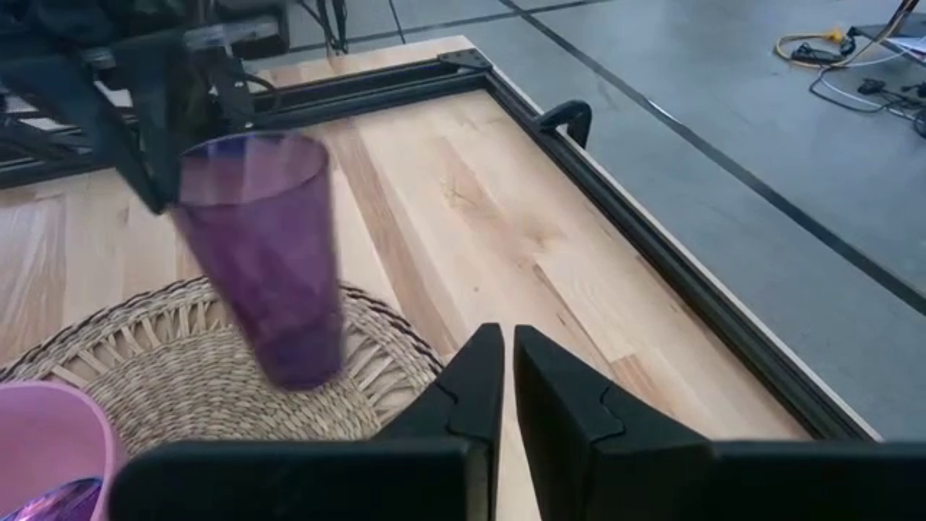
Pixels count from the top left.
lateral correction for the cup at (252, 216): Left.
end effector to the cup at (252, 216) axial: 12 cm.
